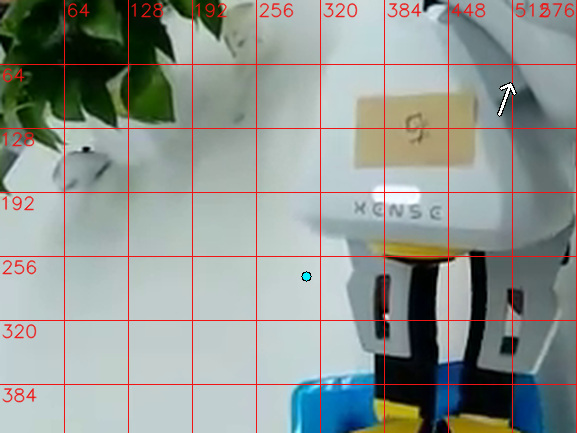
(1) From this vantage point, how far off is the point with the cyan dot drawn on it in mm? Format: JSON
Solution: {"answer_mm": 330}
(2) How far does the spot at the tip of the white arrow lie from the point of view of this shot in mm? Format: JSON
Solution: {"answer_mm": 77}
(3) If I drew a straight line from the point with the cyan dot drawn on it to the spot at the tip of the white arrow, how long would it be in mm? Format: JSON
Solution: {"answer_mm": 265}
